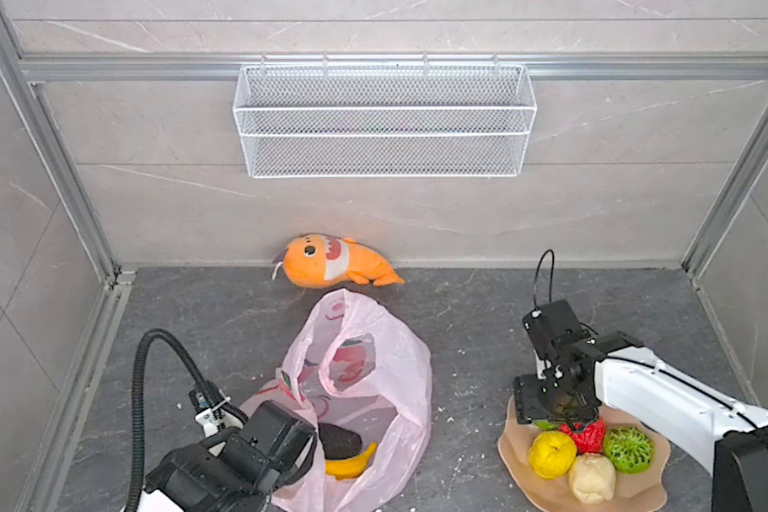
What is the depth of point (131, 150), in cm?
106.5
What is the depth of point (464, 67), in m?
0.912
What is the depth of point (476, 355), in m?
1.098
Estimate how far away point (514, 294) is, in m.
1.197
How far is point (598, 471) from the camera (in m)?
0.882
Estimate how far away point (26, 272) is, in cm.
99.5
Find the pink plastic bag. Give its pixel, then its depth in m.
(365, 378), 0.840 m
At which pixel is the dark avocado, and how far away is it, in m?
(337, 442), 0.933 m
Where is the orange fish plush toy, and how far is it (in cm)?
(312, 261), 112.1 cm
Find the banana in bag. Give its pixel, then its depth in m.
(342, 466), 0.935 m
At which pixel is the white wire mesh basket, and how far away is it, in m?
(474, 130), 0.899 m
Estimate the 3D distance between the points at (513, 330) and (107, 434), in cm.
72.5
